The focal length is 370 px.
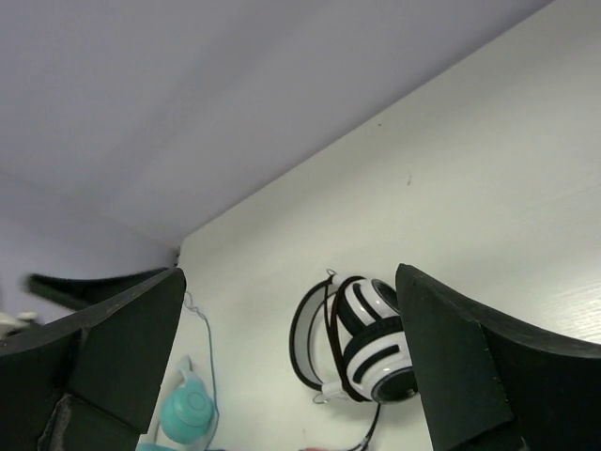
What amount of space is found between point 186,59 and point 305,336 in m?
0.48

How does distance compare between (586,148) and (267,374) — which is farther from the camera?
(267,374)

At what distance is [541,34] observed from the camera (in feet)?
1.70

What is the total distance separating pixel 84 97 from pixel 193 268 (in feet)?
1.40

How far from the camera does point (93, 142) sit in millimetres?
738

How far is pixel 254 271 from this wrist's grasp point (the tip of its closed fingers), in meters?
0.58

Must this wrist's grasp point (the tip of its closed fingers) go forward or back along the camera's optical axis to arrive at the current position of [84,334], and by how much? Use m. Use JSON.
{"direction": "back", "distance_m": 0.065}

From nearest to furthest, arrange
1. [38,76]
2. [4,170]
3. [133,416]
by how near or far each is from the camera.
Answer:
[133,416] < [38,76] < [4,170]

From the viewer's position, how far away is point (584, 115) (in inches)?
16.79

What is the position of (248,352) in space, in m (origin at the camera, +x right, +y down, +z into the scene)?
(-0.091, 0.212, 0.629)

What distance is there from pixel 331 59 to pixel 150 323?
1.927ft

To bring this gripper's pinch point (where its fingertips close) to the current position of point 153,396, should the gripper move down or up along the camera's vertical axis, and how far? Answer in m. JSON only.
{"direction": "down", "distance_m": 0.036}

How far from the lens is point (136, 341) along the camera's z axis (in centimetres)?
10.8

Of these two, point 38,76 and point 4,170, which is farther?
point 4,170

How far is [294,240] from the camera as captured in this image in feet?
2.25

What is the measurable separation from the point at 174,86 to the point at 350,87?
0.31 m

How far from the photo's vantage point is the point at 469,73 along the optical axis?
0.58 m

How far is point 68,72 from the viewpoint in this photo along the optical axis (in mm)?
619

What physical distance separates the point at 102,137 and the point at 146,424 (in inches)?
29.34

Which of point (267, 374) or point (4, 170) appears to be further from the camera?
point (4, 170)

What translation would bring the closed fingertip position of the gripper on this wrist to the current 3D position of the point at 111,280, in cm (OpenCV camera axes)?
(-17.0, 2.9, 18.9)

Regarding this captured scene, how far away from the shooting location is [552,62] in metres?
0.49

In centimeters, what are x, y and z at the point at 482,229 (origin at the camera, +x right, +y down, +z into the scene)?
(21.8, 0.2, 44.7)

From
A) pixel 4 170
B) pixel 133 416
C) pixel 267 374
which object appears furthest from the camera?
pixel 4 170

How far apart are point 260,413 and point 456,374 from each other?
0.53m

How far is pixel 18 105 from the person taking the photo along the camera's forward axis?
0.67 meters

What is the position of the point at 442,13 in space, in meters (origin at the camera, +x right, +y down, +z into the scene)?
(0.212, -0.324, 0.554)
